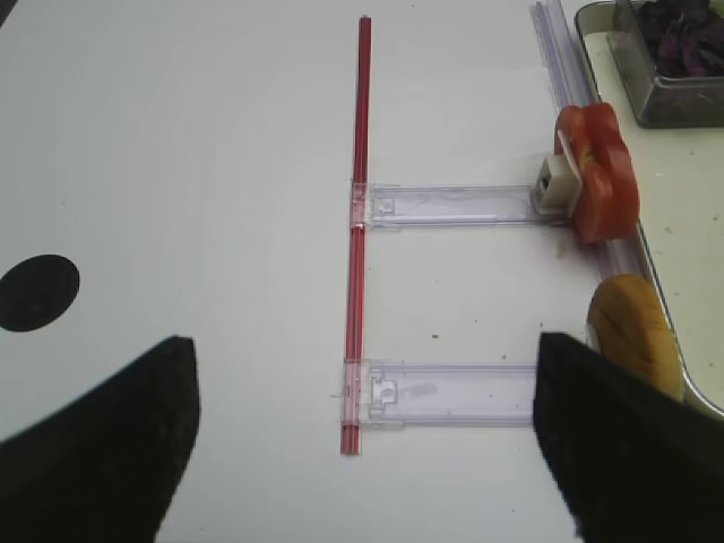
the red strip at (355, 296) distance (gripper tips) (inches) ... 9.8
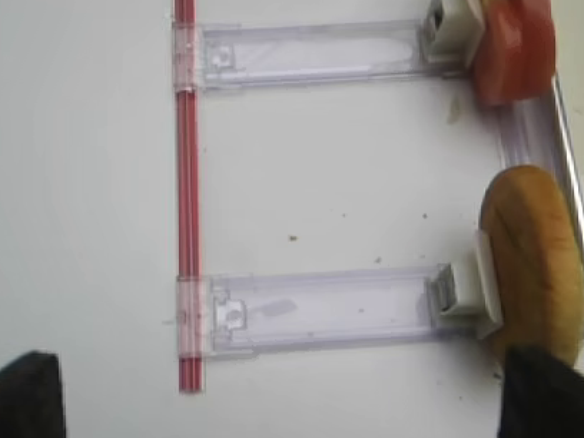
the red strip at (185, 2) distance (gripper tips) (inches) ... 12.3
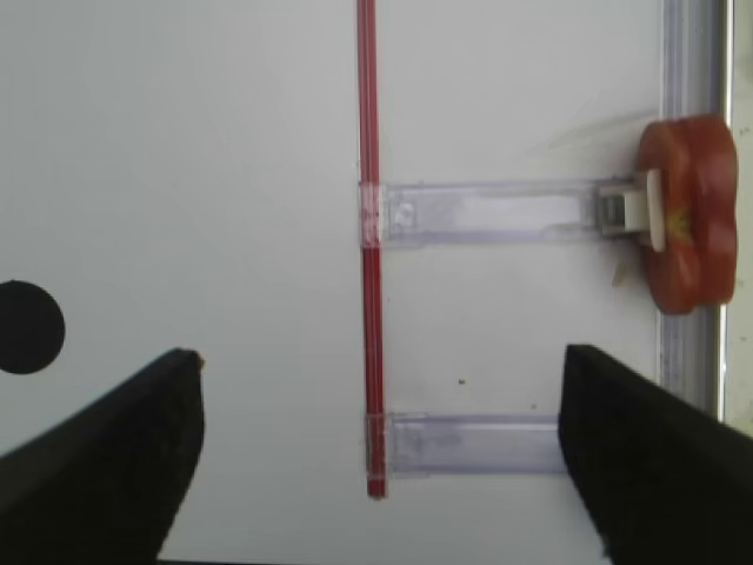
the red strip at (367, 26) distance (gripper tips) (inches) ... 10.1
